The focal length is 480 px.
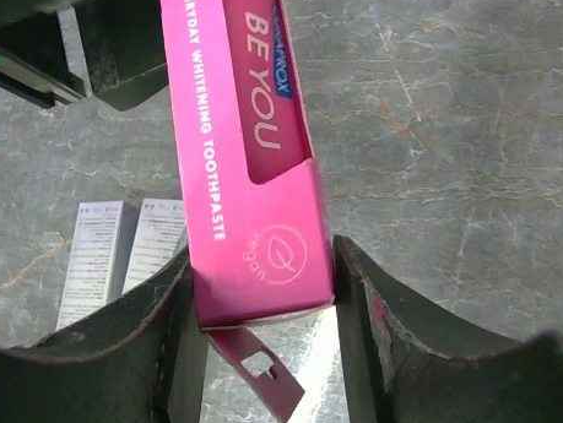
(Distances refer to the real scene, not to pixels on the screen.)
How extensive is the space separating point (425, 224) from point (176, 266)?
22.9 centimetres

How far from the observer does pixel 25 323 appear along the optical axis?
410mm

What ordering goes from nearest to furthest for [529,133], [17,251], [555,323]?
1. [555,323]
2. [529,133]
3. [17,251]

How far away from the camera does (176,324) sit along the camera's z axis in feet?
0.30

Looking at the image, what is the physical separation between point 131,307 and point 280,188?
45mm

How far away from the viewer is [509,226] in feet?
0.96

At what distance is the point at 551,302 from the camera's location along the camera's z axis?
275 mm

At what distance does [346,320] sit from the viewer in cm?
10.7

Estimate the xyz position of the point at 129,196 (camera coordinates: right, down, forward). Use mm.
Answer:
(-129, -13, 406)

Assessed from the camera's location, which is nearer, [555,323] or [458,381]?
[458,381]

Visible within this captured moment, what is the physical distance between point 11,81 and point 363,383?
0.14 metres

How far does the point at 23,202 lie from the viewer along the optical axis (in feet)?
1.48

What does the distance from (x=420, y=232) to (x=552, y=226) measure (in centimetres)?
7.7

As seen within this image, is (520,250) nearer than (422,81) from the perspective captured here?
Yes

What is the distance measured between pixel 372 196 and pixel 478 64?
0.12 m

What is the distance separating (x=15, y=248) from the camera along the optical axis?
0.44 m

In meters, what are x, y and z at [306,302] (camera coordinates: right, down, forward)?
(0.006, 0.021, 0.113)

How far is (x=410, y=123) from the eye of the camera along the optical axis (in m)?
0.33

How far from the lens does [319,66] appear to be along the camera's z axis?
0.37m

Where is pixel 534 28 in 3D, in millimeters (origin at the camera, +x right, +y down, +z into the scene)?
(173, -125, 319)

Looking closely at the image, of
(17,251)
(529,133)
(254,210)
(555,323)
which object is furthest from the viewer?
(17,251)

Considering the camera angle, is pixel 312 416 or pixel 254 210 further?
pixel 312 416

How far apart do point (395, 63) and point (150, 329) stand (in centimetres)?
31.7
